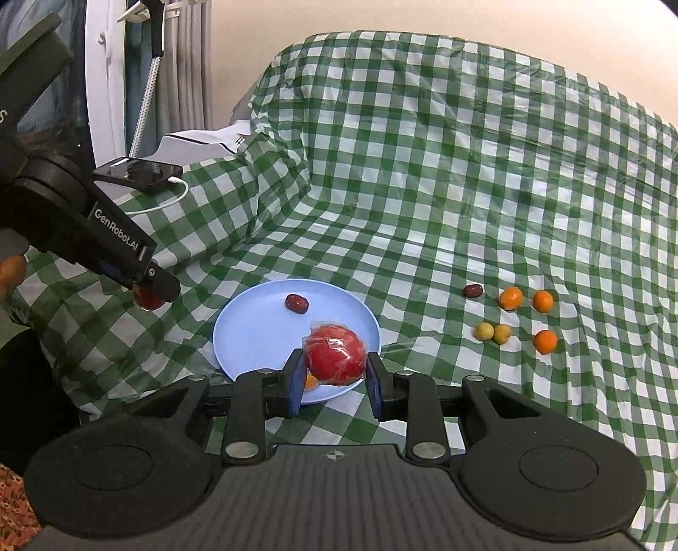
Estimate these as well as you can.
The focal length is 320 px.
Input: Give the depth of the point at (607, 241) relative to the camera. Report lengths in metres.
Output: 0.483
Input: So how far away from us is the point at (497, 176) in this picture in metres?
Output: 0.560
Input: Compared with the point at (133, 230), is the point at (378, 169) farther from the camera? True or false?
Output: true
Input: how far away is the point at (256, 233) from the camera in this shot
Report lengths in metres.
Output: 0.561
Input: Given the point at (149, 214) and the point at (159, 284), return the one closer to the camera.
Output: point at (159, 284)
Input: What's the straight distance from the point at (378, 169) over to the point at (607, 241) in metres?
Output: 0.525
